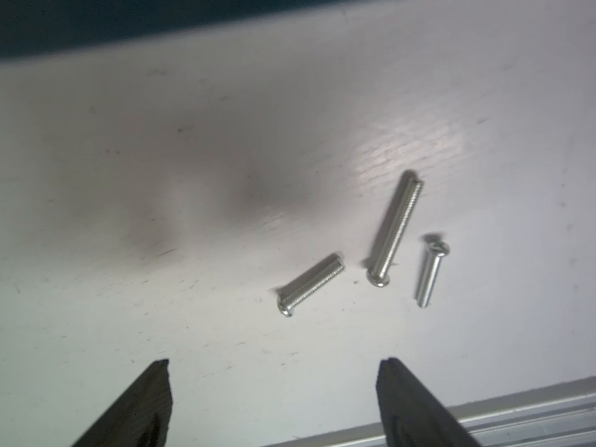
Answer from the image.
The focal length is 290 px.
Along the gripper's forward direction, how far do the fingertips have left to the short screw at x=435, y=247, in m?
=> 0.033
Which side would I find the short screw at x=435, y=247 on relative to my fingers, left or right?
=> right
